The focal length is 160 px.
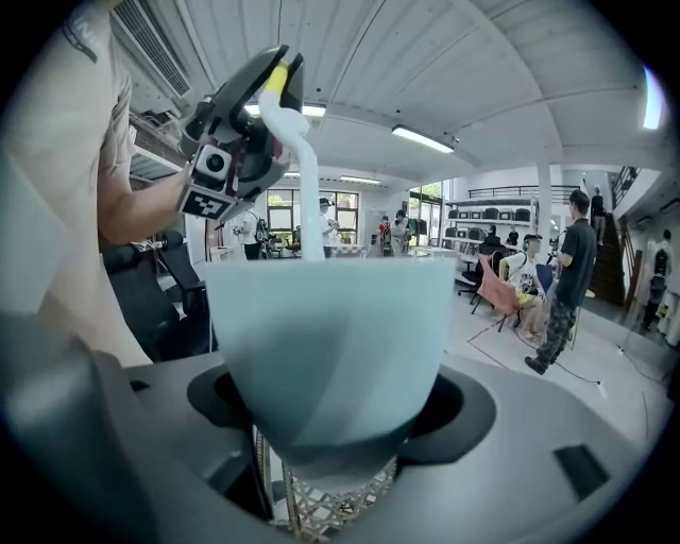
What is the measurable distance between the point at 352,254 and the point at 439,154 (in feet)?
9.453

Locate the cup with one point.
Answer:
(324, 341)

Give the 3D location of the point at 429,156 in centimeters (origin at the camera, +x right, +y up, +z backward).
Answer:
(200.3, 245.5, -279.9)

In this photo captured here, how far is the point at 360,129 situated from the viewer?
221.9cm

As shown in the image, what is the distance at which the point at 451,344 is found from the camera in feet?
4.512

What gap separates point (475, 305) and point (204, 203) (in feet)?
10.471

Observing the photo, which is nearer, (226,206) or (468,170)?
(226,206)

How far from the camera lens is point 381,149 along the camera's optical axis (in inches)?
112.61

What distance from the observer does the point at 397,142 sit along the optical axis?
2520 millimetres

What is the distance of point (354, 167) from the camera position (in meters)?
3.708

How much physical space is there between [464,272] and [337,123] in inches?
131.89

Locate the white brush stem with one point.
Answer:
(306, 197)

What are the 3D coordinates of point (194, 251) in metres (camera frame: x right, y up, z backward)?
(-1.953, 0.238, -1.746)

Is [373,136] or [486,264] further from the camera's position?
[373,136]

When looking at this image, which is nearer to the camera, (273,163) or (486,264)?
(273,163)

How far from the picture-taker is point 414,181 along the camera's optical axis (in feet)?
13.989

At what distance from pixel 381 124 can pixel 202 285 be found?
2954 mm

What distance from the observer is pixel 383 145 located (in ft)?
8.823

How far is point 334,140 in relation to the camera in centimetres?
266.3
